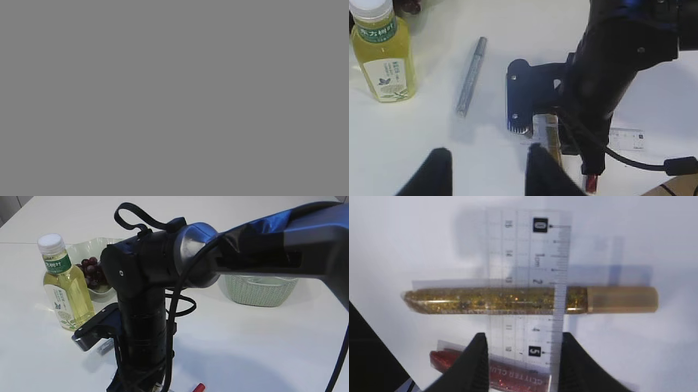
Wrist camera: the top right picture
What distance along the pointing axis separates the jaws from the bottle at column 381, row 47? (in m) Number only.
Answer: 0.287
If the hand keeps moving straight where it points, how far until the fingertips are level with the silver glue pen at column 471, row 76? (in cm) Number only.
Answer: 40.6
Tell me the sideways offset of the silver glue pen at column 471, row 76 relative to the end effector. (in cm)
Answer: left 2.2
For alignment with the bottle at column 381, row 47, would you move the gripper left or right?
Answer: left
